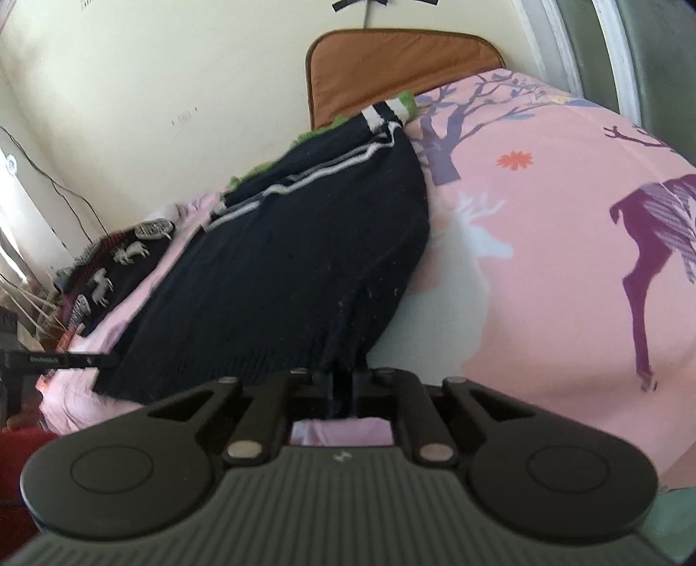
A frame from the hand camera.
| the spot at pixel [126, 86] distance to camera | 59.0 cm |
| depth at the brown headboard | 50.9 cm |
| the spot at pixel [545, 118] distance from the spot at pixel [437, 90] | 31.5 cm |
